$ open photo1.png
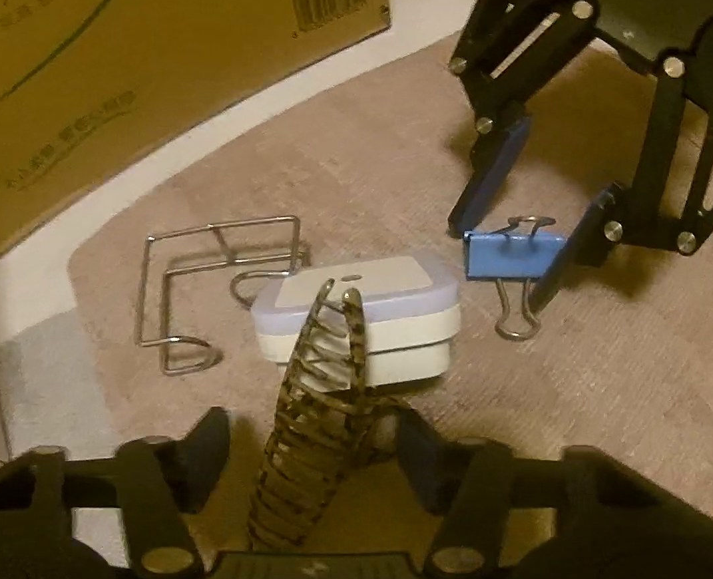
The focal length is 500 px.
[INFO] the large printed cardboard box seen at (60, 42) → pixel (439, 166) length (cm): 19.4
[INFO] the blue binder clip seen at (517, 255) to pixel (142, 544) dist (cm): 16.5
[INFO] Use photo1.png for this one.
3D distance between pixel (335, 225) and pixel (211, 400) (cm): 9.3
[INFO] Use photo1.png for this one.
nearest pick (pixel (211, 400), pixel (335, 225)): pixel (211, 400)
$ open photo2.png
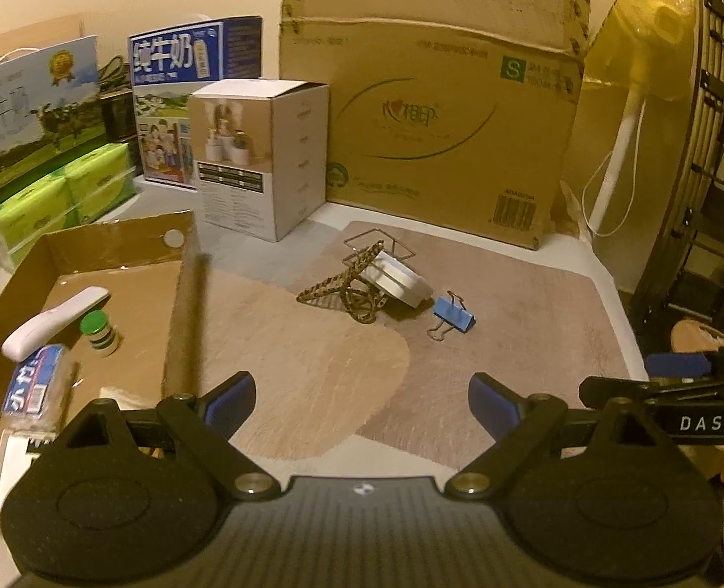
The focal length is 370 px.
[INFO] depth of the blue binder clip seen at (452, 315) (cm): 34.8
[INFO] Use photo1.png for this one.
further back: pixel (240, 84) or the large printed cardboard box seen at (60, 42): pixel (240, 84)
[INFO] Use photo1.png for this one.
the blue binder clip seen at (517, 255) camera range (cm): 18.7
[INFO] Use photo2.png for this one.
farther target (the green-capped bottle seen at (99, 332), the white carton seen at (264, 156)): white carton
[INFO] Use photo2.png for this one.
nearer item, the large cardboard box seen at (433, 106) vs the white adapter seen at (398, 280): white adapter
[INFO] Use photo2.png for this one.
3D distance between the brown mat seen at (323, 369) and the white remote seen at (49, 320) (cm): 26.4
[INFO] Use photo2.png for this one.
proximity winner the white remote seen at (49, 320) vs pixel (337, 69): white remote seen at (49, 320)
